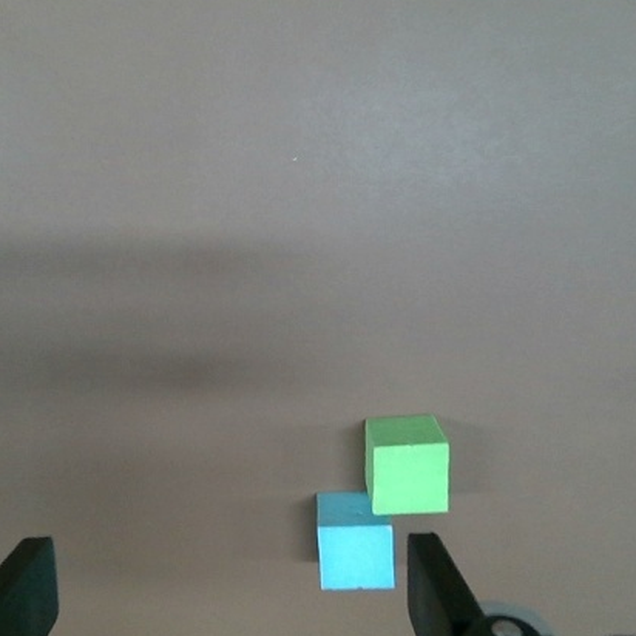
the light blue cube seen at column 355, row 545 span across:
6.1 cm
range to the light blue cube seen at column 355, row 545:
49.1 cm
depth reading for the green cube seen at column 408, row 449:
46.7 cm
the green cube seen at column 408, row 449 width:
6.4 cm
